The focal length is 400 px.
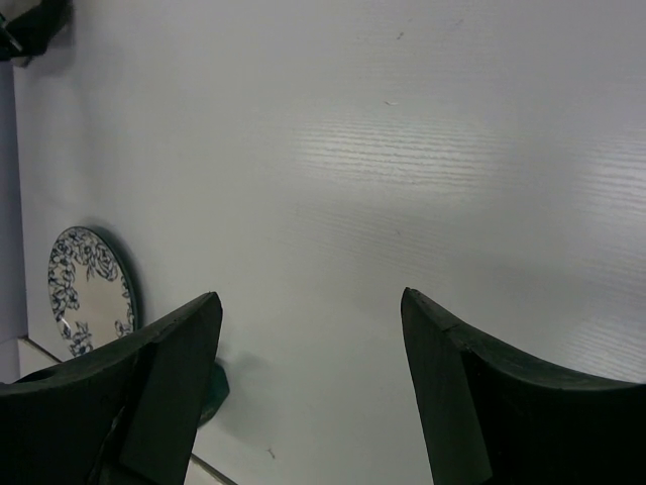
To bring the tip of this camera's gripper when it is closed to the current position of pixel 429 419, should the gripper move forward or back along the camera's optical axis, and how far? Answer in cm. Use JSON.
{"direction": "back", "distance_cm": 3.7}

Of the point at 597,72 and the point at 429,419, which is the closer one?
the point at 429,419

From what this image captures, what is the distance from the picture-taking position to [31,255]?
2.204ft

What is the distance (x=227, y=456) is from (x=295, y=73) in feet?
1.45

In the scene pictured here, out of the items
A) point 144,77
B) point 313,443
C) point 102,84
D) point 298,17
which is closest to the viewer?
point 298,17

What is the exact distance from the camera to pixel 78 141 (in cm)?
55.3

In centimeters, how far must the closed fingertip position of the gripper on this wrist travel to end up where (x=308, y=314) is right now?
24.4

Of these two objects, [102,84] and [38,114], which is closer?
[102,84]

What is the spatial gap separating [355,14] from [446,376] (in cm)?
31.2

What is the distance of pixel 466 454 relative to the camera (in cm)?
8.2

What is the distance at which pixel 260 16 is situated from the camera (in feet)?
1.20

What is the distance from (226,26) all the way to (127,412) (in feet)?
1.31

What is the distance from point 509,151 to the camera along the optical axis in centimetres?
27.4

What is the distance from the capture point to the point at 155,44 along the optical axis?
0.44 metres

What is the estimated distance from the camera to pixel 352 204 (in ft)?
1.12

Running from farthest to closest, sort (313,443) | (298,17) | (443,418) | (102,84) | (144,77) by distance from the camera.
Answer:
(102,84), (144,77), (313,443), (298,17), (443,418)

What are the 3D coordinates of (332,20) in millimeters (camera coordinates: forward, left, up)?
(330, -6, 187)

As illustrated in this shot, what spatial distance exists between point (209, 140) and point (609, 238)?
36.1cm

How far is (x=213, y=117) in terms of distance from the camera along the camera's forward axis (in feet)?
1.35

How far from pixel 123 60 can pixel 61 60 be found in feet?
0.48

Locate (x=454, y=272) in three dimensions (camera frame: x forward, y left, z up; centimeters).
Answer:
(30.2, -9.8, -2.0)

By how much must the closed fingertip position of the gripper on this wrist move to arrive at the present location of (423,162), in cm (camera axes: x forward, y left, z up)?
(15.7, -8.1, 8.3)

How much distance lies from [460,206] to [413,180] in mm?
42

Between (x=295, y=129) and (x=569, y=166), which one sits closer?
(x=569, y=166)

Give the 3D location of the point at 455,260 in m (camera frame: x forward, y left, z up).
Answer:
(0.301, -0.099, -0.011)

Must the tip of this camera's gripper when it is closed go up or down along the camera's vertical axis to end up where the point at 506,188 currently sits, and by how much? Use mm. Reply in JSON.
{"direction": "up", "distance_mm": 59}

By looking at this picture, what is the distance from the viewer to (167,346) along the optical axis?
98 millimetres
